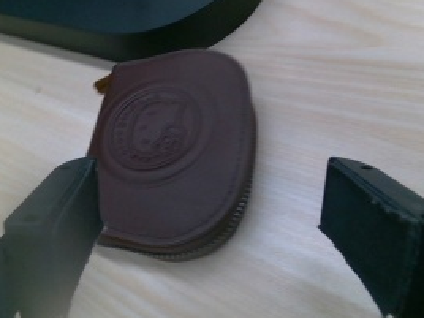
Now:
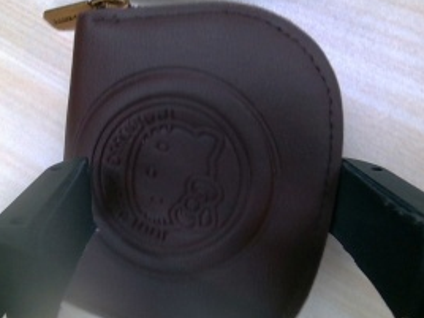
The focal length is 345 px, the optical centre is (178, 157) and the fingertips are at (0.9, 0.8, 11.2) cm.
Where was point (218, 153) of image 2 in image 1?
[183, 111]
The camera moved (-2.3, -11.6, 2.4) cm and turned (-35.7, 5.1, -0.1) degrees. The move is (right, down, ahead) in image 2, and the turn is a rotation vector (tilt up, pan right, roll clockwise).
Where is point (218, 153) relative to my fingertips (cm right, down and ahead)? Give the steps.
Same point in image 1: (183, 111)
Lens distortion: small
With the camera's turn undone = (183, 111) rotated by (35.7, -5.1, 0.1) degrees = (148, -169)
Parallax in y = -169 − 153 = -322 px
Pixels from centre = -169 − 157 = -326 px
Depth = (focal length × move down − pixels from centre × move ahead) ÷ parallax = (345 × (-11.6) − (-326) × 2.4) ÷ (-322) = (-4002 − (-782.4)) ÷ (-322) = -3219.6 ÷ (-322) = 10.0 cm
Right of the camera = (x − centre x) × depth ÷ focal length = (218 − 178) × 10.0 ÷ 345 = 1.2 cm
Down from the camera = (y − centre y) × depth ÷ focal length = (153 − 157) × 10.0 ÷ 345 = -0.1 cm
From the fingertips = (right, down, depth) − fingertips = (1.2, -0.1, 10.0) − (0.9, 0.8, 11.2) = (0.3, -0.9, -1.2) cm
Between the fingers? maybe
